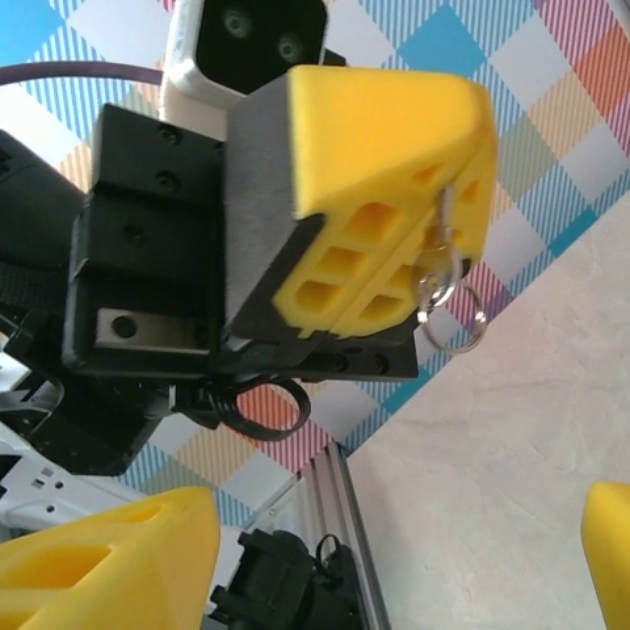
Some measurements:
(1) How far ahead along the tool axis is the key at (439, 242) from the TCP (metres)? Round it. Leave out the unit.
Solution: 0.04
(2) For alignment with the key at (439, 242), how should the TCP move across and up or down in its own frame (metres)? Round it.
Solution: right: 0.01, up: 0.04
